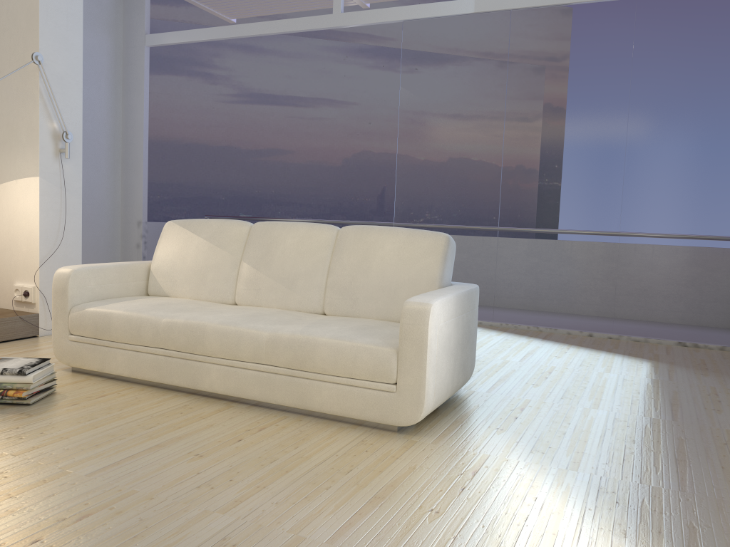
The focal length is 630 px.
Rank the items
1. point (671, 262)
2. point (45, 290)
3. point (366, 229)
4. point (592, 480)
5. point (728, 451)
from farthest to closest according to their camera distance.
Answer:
point (671, 262), point (45, 290), point (366, 229), point (728, 451), point (592, 480)

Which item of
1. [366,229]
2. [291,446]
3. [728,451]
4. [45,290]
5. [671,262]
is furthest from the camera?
[671,262]

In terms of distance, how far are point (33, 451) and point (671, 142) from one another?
4797mm

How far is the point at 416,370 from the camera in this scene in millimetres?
2570

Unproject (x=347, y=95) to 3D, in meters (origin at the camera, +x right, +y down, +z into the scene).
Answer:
(-0.31, -3.15, 11.15)

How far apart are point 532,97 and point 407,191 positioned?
54.0 inches

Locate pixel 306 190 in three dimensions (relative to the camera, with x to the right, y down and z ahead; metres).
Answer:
(-1.03, -1.46, 11.11)

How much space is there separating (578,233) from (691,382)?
1.81 meters

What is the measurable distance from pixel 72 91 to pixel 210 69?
6.47 metres

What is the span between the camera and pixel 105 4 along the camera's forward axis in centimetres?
695

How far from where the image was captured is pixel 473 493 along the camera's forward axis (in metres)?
2.08

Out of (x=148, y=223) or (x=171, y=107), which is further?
(x=171, y=107)

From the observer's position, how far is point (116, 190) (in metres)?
7.28

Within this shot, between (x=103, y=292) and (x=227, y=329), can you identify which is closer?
(x=227, y=329)

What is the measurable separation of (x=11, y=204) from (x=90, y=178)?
8.87ft

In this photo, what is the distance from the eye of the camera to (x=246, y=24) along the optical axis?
651cm

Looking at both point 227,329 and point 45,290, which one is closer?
point 227,329

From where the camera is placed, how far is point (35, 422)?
259 cm

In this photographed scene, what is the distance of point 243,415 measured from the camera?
2.79 metres

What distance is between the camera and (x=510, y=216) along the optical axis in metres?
5.53

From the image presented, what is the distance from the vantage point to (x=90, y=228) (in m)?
6.99

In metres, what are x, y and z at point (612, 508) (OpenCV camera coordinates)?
(0.78, 0.75, 2.00)

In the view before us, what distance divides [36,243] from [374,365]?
285 centimetres
